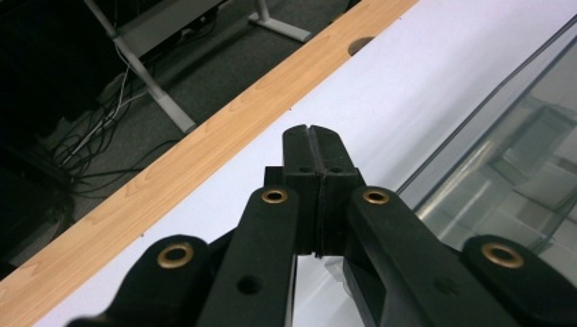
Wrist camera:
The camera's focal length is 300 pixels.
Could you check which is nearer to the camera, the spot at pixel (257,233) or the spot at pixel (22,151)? The spot at pixel (257,233).
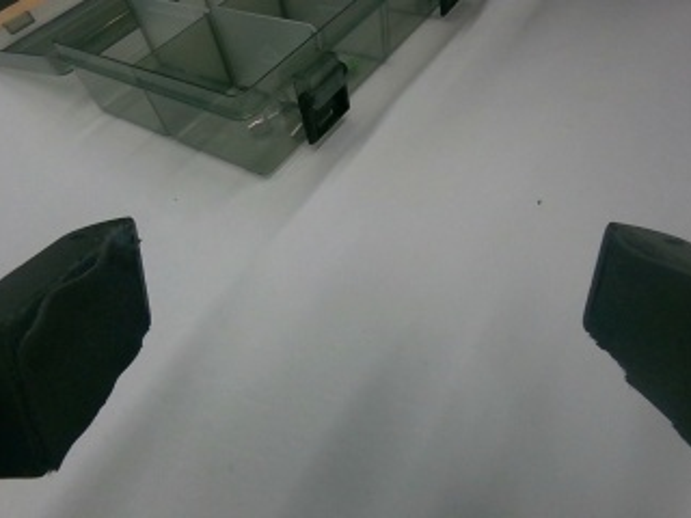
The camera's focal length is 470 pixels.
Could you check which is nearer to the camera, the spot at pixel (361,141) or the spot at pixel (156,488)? The spot at pixel (156,488).
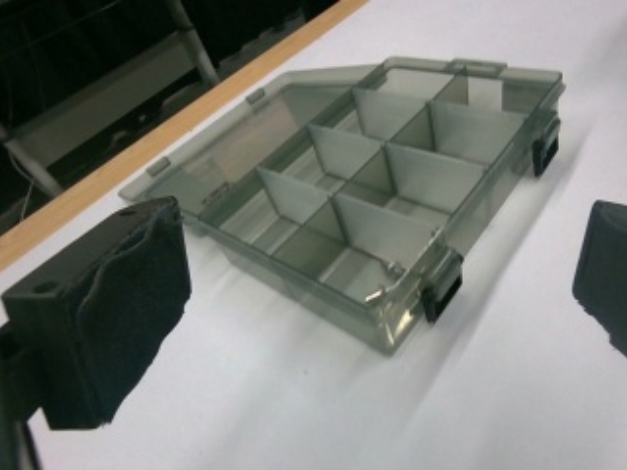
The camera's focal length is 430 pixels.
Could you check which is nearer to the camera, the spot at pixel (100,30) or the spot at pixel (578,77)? The spot at pixel (578,77).
